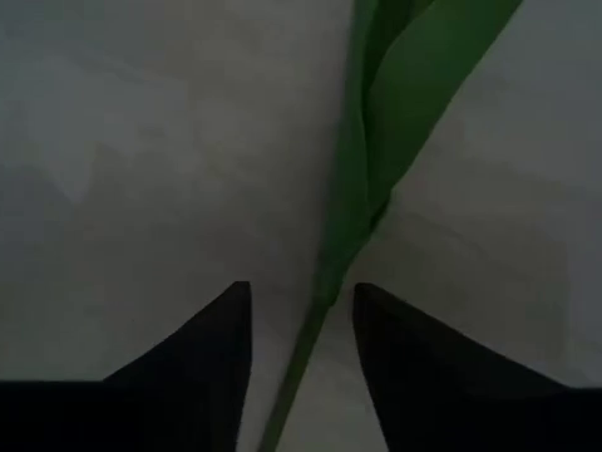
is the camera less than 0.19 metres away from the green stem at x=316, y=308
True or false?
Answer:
true
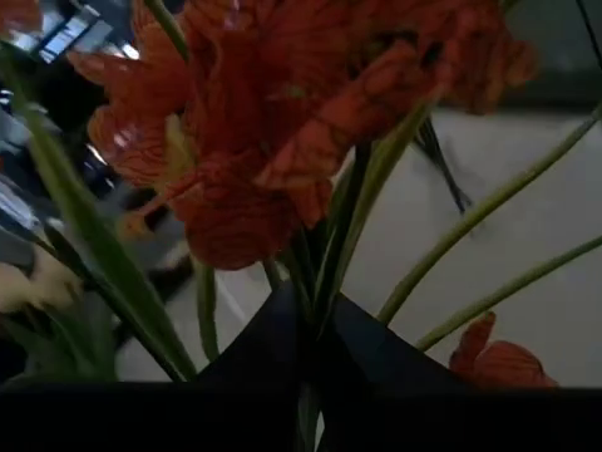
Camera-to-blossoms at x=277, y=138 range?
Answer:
0.085 metres
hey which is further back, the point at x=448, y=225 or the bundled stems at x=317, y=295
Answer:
the point at x=448, y=225
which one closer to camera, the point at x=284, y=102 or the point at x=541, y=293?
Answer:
the point at x=284, y=102
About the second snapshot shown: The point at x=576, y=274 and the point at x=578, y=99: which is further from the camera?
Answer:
the point at x=578, y=99
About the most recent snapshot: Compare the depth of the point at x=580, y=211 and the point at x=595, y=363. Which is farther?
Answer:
the point at x=580, y=211
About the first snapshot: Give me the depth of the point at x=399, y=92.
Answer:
0.105 metres
